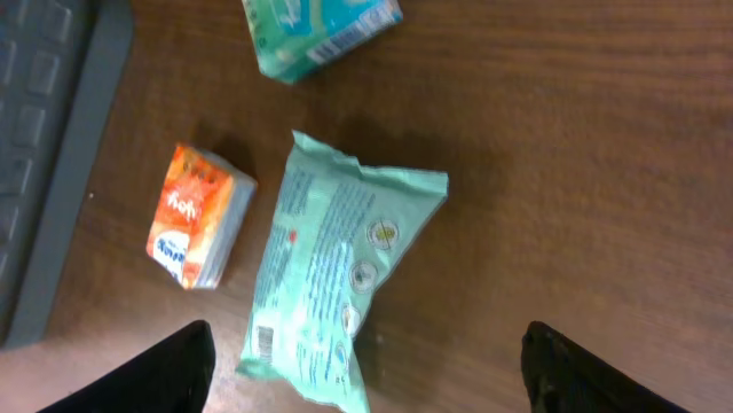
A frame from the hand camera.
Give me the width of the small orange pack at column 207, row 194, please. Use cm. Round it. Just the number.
5
